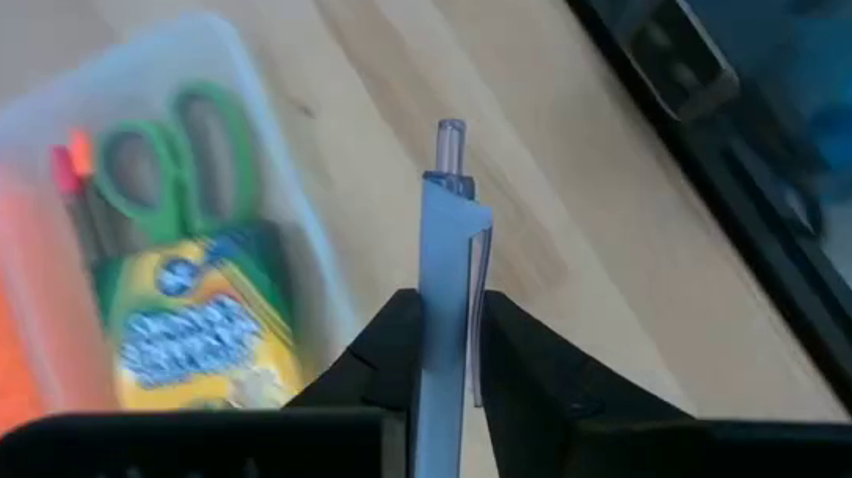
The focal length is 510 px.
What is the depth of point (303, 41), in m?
0.243
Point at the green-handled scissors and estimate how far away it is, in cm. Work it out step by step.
Pixel: (187, 154)
Endpoints: (103, 194), (252, 139)
Apparent span = √((252 - 103)² + (194 - 139)²) = 159 px
True span ≈ 7.5 cm
Distance = focal length · true span / apparent span = 510 · 7.5 / 159 = 24.1 cm
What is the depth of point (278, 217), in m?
0.236
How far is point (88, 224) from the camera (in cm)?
23.9
